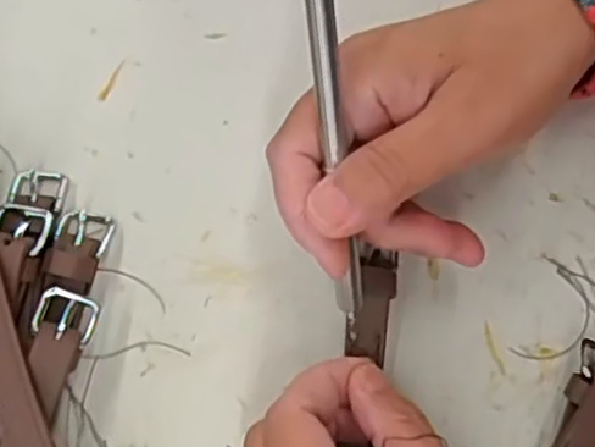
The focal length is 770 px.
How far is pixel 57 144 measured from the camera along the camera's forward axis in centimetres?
33.1

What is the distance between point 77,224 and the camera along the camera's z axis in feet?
1.055

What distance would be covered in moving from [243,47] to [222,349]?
0.423 feet

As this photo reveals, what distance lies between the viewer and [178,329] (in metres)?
0.314

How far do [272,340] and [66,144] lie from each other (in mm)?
120

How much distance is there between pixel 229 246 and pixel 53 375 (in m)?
0.081

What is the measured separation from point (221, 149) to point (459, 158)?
0.122 meters

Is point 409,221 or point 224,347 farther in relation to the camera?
point 224,347

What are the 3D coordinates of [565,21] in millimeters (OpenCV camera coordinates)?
(91, -69, 253)

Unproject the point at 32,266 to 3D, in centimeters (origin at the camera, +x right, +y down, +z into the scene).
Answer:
(-10.0, 1.6, 30.0)

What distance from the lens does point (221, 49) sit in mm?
335

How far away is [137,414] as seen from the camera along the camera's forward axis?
31.0cm

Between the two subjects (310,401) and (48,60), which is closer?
(310,401)

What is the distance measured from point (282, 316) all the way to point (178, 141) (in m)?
0.086

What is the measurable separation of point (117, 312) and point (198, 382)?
0.141 ft

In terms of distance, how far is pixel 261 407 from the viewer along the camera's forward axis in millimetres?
309

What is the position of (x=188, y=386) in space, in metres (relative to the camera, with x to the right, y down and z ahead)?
(-0.042, 0.062, 0.310)

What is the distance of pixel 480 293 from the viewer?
31.1 centimetres

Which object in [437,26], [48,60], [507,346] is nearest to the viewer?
[437,26]

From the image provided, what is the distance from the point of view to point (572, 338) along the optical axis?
0.999ft

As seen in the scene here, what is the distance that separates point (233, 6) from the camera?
338 millimetres

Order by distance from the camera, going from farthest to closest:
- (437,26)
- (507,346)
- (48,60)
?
(48,60), (507,346), (437,26)
